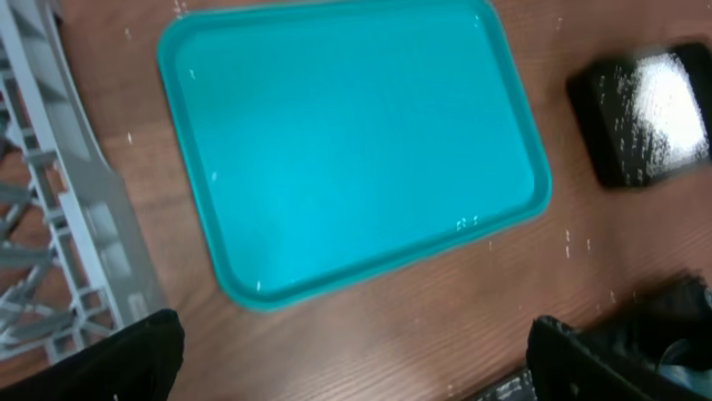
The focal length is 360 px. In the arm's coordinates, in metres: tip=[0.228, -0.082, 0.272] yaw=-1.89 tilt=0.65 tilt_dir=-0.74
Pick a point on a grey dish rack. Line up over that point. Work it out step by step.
Grey dish rack: at (95, 250)
Where the gripper would land: (272, 270)
Gap right in the picture ≈ -0.119 m
Gap up in the picture ≈ 0.020 m
Picture right, in the arm's axes = (cos(yaw), sin(yaw)) = (cos(-1.89), sin(-1.89)) = (-0.314, -0.949)
Picture up, in the arm's axes = (-sin(yaw), cos(yaw)) = (0.949, -0.314)
Move = gap right · picture right + gap up · picture up = -0.119 · (-0.314, -0.949) + 0.020 · (0.949, -0.314) = (0.056, 0.107) m
Target = tip + move = (0.228, -0.082) + (0.056, 0.107) = (0.284, 0.025) m
Length of the move = √(0.056² + 0.107²) = 0.121 m
Already lined up (within 0.02 m)? 0.121 ≥ 0.02, so no
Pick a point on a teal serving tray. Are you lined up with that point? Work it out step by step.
Teal serving tray: at (359, 140)
Where the gripper would land: (272, 270)
Gap right in the picture ≈ 0.090 m
Gap up in the picture ≈ 0.141 m
Picture right, in the arm's axes = (cos(yaw), sin(yaw)) = (cos(-1.89), sin(-1.89)) = (-0.314, -0.949)
Picture up, in the arm's axes = (-sin(yaw), cos(yaw)) = (0.949, -0.314)
Move = gap right · picture right + gap up · picture up = 0.090 · (-0.314, -0.949) + 0.141 · (0.949, -0.314) = (0.106, -0.130) m
Target = tip + move = (0.228, -0.082) + (0.106, -0.130) = (0.334, -0.212) m
Length of the move = √(0.106² + (-0.130)²) = 0.168 m
Lined up (within 0.02 m)? 0.168 ≥ 0.02, so no
